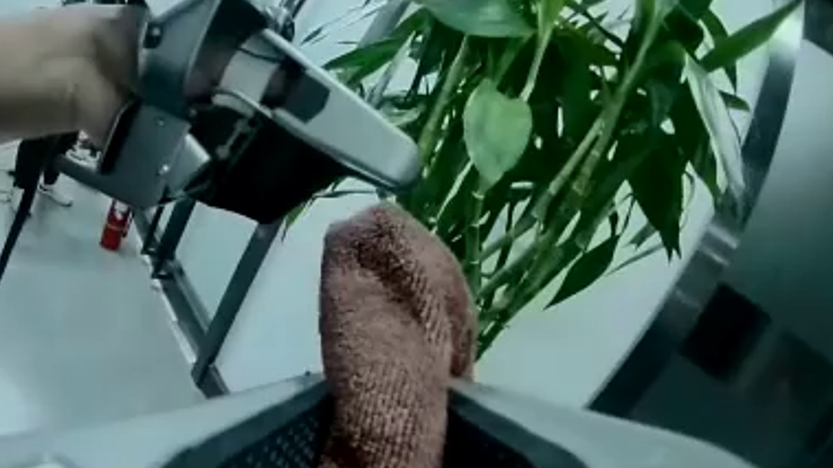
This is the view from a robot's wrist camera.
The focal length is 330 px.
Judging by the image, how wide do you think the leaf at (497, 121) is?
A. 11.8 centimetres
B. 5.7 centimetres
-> B. 5.7 centimetres
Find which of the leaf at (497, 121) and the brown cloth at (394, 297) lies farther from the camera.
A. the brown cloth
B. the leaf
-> B. the leaf
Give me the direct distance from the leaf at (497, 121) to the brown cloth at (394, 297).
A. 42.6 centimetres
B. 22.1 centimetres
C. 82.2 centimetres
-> B. 22.1 centimetres
